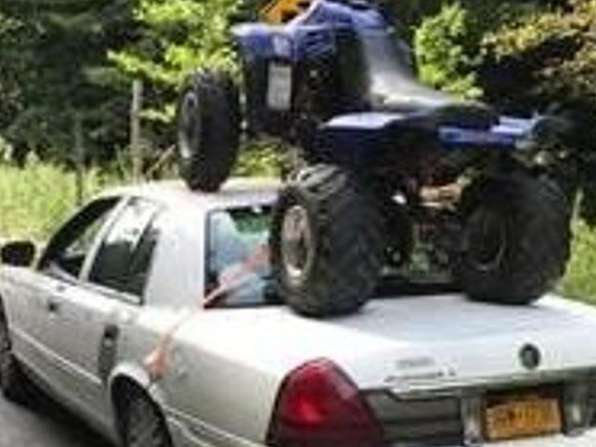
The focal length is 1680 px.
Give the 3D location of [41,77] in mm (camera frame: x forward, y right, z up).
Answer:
(35717, -5408, 3082)

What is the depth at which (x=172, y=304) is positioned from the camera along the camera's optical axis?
280 inches

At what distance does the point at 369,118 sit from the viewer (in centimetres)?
668

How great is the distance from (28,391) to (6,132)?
25750 millimetres

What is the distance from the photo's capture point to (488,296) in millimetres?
6944

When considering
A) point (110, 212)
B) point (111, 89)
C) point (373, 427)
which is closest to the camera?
point (373, 427)

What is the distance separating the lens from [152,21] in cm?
2231

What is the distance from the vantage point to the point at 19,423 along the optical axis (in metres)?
9.56

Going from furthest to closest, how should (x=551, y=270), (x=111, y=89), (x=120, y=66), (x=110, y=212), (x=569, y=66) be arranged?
(x=111, y=89), (x=120, y=66), (x=569, y=66), (x=110, y=212), (x=551, y=270)

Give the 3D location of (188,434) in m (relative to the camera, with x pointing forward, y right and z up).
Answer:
(6.58, -0.43, -0.83)

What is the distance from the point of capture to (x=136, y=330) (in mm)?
7283

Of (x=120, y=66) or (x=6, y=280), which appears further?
(x=120, y=66)

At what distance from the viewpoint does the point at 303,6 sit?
11546 millimetres

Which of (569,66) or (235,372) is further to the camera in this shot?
(569,66)

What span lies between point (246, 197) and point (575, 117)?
1652 cm

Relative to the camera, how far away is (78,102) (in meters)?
35.7

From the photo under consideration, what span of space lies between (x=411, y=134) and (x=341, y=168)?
31cm

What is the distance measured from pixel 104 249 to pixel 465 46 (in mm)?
15395

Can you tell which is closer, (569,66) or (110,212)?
(110,212)

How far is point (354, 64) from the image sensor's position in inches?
299

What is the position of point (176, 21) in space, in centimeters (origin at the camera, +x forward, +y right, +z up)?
(2117, -152, 252)

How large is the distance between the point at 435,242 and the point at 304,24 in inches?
52.2

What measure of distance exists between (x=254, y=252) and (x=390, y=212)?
606 millimetres
